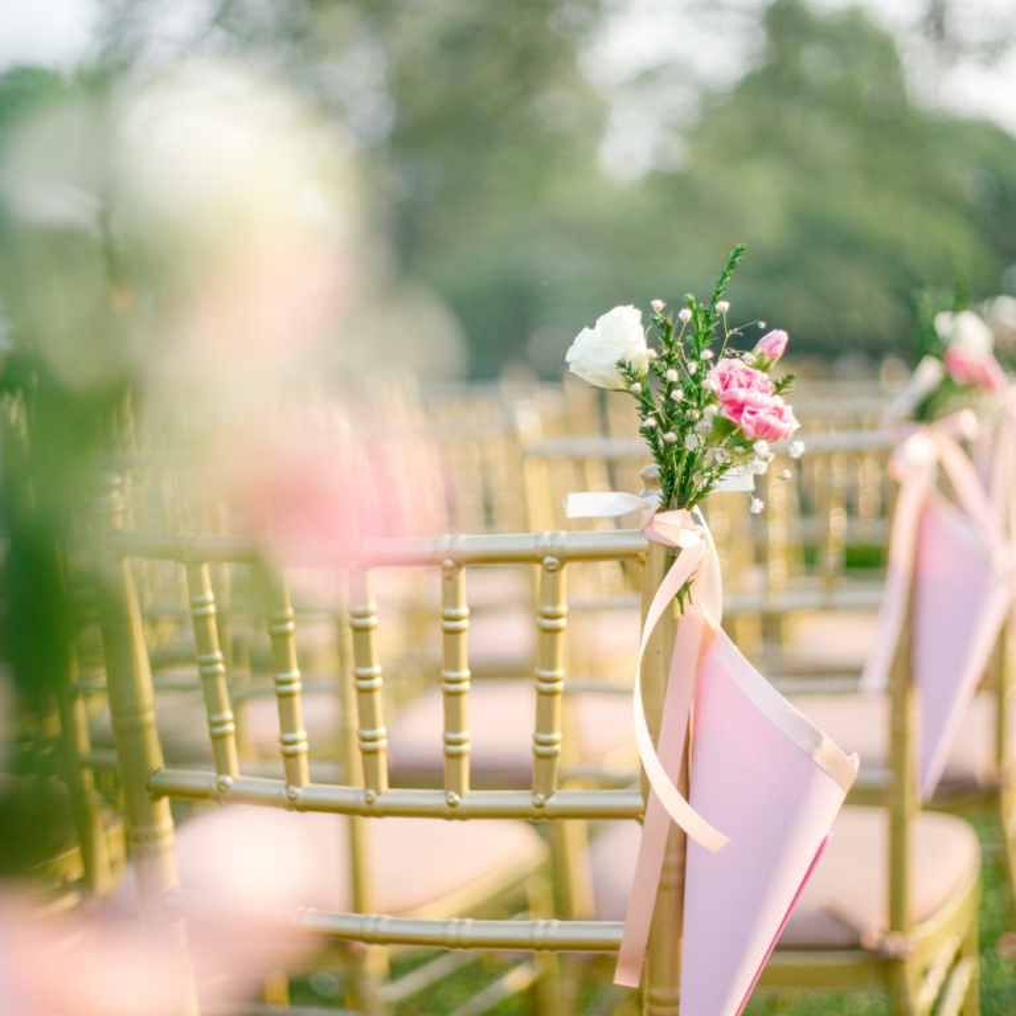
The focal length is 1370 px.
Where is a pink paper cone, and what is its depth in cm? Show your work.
Position in the image: (950, 627)
Edge pixels: (926, 799), (961, 511)
Size in the image = sqrt((961 - 926)^2 + (799 - 511)^2) = 290 px
Real size: about 29.5 cm
Depth = focal length * real size / size in the image = 1370 * 29.5 / 290 = 139.4 cm
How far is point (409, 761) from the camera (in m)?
1.753
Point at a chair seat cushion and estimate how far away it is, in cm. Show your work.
Position in the image: (320, 860)
Edge pixels: (126, 880), (543, 860)
Size in the image = sqrt((543 - 126)^2 + (880 - 860)^2) = 417 px
Real size: about 43.9 cm
Depth = focal length * real size / size in the image = 1370 * 43.9 / 417 = 144.2 cm
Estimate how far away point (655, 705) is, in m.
0.979
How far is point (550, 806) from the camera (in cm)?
101.0
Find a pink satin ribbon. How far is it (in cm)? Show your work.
Position in the image: (675, 704)
Edge pixels: (635, 986), (679, 509)
Size in the image = sqrt((679 - 635)^2 + (986 - 509)^2) = 479 px
Real size: about 33.7 cm
Depth = focal length * real size / size in the image = 1370 * 33.7 / 479 = 96.4 cm
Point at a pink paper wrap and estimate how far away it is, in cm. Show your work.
Position in the image: (728, 789)
Edge pixels: (692, 515), (736, 1015)
Size in the image = sqrt((736 - 692)^2 + (1015 - 515)^2) = 502 px
Real size: about 34.8 cm
Depth = focal length * real size / size in the image = 1370 * 34.8 / 502 = 95.0 cm
